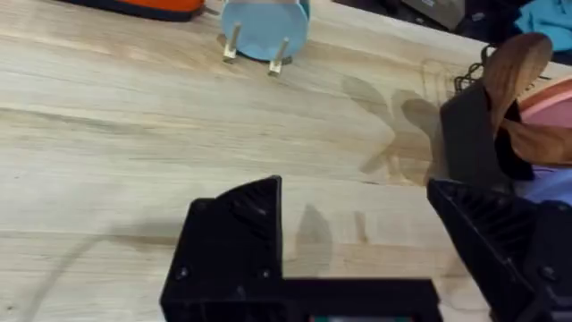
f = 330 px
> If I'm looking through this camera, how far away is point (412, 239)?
49.3 cm
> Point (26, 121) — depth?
37.9 cm
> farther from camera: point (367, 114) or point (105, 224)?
Point (367, 114)
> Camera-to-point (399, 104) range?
55.5 cm
